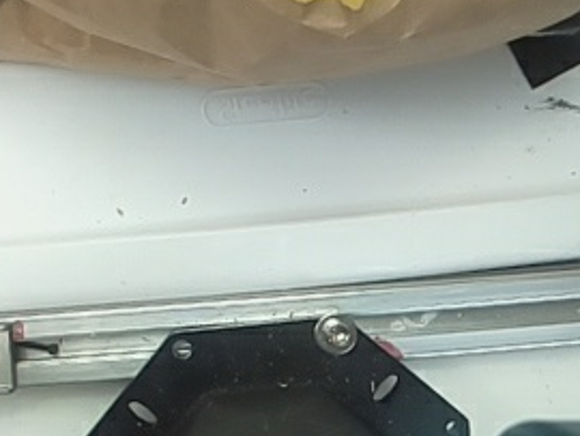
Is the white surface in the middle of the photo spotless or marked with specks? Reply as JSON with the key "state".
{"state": "marked with specks"}
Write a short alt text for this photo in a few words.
Black plate on rail by white surface
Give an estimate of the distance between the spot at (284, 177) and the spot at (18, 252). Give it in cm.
Just about 11.0 centimetres.
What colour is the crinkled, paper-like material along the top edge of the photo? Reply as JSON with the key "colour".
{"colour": "brown"}
